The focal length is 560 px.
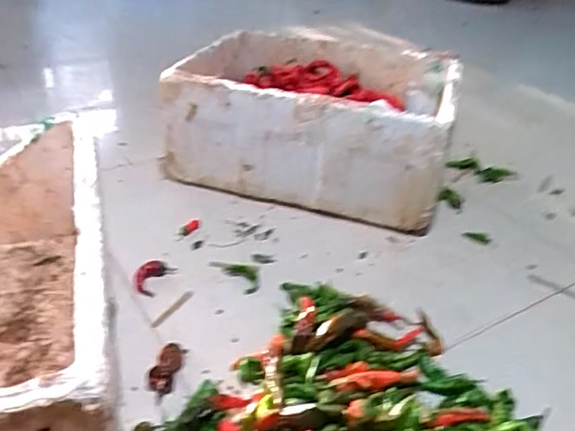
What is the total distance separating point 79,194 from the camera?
0.763 m

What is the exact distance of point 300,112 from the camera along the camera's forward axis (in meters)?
1.133

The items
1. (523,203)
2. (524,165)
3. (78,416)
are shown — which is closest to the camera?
(78,416)

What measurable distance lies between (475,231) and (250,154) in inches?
20.31

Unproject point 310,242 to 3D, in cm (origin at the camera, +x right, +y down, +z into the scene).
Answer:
(4.6, 5.5, 111.7)

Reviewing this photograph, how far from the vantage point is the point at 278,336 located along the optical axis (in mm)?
857

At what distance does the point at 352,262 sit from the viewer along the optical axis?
3.559ft

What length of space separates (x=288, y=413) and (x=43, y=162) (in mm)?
599

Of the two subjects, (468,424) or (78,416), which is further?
(468,424)

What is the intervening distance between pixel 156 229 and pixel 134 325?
0.286 meters

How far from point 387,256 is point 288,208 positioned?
0.797ft

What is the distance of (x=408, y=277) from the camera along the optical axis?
1.057 meters

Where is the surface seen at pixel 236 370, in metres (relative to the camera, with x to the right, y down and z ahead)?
(-0.075, 0.228, 0.818)

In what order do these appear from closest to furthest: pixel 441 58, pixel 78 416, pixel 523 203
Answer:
pixel 78 416, pixel 523 203, pixel 441 58

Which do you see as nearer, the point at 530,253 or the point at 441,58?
the point at 530,253

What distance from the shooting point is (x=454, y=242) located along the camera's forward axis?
118.1 cm

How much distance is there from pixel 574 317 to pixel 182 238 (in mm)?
739

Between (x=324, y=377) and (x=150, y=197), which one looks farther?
(x=150, y=197)

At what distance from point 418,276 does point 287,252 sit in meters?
0.256

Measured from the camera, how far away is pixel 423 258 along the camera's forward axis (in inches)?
43.69

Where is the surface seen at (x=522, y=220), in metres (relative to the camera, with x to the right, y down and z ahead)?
(0.544, 0.012, 1.289)

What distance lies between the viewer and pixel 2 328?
0.834m

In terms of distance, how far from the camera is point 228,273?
3.342 feet
